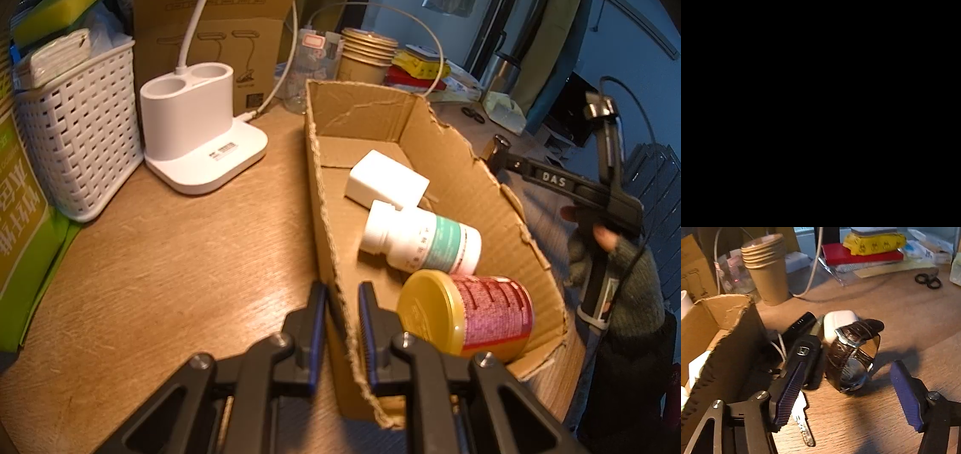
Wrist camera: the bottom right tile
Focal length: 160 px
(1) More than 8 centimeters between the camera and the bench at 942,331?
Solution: Yes.
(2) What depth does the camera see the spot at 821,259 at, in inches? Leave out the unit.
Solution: 14.8
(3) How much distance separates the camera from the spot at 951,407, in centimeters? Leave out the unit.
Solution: 6.0
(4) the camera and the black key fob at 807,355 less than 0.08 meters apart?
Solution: No.
